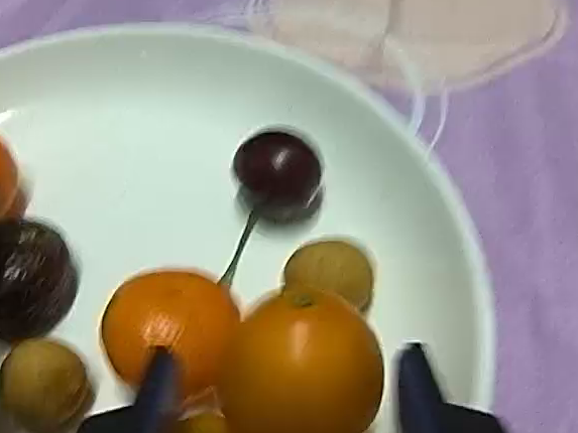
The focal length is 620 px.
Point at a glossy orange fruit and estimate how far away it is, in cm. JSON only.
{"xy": [304, 373], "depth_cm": 10.7}
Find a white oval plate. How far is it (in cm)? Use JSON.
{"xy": [125, 127], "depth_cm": 23.8}
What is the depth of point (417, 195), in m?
0.18
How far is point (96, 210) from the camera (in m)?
0.22
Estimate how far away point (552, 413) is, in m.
0.16
